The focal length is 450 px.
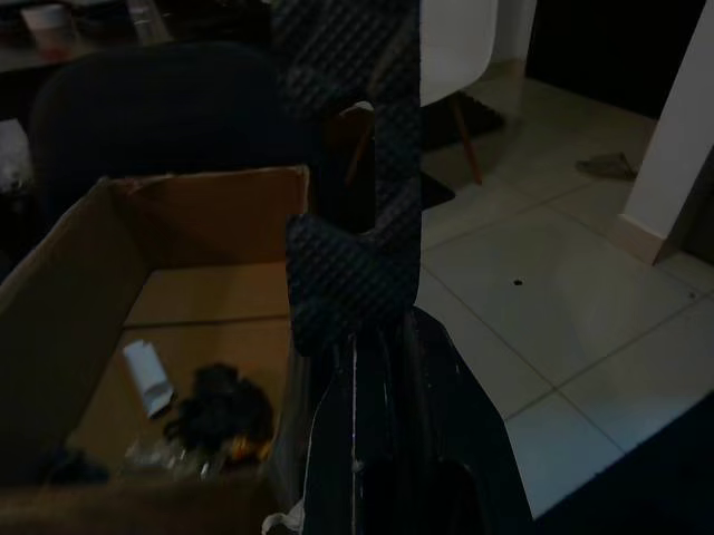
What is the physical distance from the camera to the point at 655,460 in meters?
0.879

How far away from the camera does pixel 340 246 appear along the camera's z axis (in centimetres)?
8.3

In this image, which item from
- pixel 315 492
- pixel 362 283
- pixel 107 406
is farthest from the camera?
pixel 107 406

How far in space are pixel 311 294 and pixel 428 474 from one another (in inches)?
1.43

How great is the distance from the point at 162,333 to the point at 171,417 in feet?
0.453

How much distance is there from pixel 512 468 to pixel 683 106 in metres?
1.353

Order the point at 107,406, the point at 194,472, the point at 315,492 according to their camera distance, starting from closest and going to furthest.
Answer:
the point at 315,492
the point at 194,472
the point at 107,406

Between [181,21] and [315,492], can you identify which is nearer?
[315,492]

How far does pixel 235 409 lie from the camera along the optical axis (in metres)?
0.486

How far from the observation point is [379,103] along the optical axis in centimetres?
7.8

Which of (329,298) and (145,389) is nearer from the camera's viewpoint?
(329,298)

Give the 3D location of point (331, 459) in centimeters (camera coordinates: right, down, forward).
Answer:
(-0.4, 2.8, 6.5)

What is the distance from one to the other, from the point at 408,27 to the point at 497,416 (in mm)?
65

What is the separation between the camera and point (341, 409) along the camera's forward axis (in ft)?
0.232

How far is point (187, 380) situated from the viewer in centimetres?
58.2

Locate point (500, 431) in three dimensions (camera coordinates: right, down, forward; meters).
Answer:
(0.022, 0.026, 0.069)

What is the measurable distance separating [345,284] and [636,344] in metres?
1.205

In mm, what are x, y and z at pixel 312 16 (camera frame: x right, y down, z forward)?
(-7, -41, 75)

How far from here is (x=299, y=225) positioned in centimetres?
8.3

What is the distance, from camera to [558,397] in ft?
3.239

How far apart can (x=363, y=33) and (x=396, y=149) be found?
0.020m

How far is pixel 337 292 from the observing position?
0.277ft

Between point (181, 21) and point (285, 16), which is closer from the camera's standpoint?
point (285, 16)
